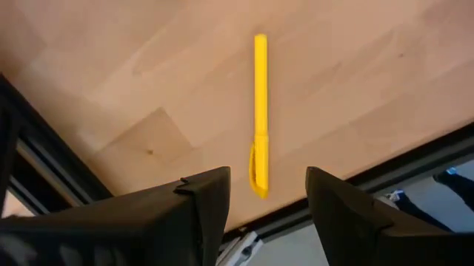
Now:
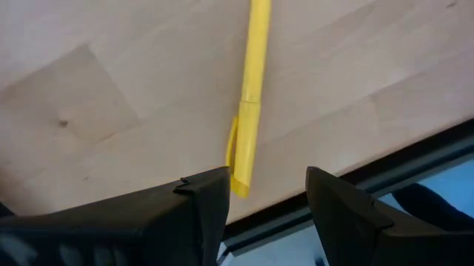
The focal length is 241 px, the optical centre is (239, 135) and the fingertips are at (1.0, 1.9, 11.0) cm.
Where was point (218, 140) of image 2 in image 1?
[243, 160]
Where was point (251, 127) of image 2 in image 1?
[263, 150]
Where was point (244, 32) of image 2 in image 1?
[253, 91]
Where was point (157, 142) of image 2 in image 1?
[206, 161]
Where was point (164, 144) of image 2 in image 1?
[210, 162]
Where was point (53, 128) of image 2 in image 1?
[145, 155]
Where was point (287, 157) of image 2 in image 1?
[295, 168]
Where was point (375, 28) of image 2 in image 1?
[346, 77]
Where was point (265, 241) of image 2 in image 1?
[289, 230]
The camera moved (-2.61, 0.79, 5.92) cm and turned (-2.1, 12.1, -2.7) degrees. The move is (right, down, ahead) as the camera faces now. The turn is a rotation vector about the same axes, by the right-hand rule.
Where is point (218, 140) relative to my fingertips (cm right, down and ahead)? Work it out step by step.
Same point in image 1: (243, 160)
Lens distortion: small
Without the rotation = (243, 160) rotated by (2.1, -12.1, 2.7) degrees = (191, 150)
Shift in x = 191 − 218 = -27 px
Pixels from centre = 191 − 239 = -48 px
Depth = (focal length × move right − pixels from centre × move ahead) / shift = (241 × (-2.61) − (-48) × 5.92) / (-27) = (-629.01 − (-284.16)) / (-27) = -344.85 / (-27) = 12.8 cm
Right of the camera = (x − centre x) × depth / focal length = (218 − 239) × 12.8 / 241 = -1.1 cm
Down from the camera = (y − centre y) × depth / focal length = (140 − 135) × 12.8 / 241 = 0.3 cm
From the fingertips = (right, down, depth) − fingertips = (-1.1, 0.3, 12.8) − (1.0, 1.9, 11.0) = (-2.1, -1.6, 1.8) cm
Between the fingers? no
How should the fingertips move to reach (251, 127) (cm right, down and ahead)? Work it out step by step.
Same point in image 1: (263, 150)
Lens distortion: small
Without the rotation = (263, 150) rotated by (2.1, -12.1, 2.7) degrees = (211, 141)
Shift in x = 211 − 251 = -40 px
Pixels from centre = 211 − 239 = -28 px
Depth = (focal length × move right − pixels from centre × move ahead) / shift = (241 × (-2.61) − (-28) × 5.92) / (-40) = (-629.01 − (-165.76)) / (-40) = -463.25 / (-40) = 11.6 cm
Right of the camera = (x − centre x) × depth / focal length = (251 − 239) × 11.6 / 241 = 0.6 cm
Down from the camera = (y − centre y) × depth / focal length = (127 − 135) × 11.6 / 241 = -0.4 cm
From the fingertips = (right, down, depth) − fingertips = (0.6, -0.4, 11.6) − (1.0, 1.9, 11.0) = (-0.4, -2.3, 0.6) cm
Between the fingers? no
